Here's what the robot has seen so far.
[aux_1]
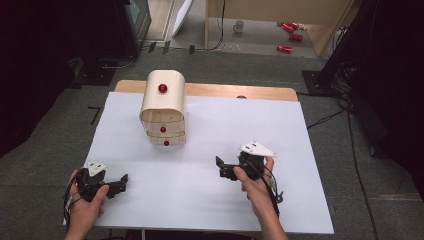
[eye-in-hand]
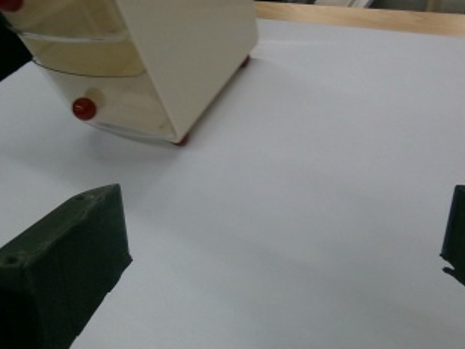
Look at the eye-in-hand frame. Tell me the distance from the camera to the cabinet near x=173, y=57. That's 24.0 cm.
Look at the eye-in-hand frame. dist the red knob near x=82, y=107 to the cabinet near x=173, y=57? Somewhere around 8.5 cm.
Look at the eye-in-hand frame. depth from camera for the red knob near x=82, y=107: Its depth is about 26.4 cm.
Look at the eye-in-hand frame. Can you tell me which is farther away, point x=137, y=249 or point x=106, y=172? That's point x=106, y=172.
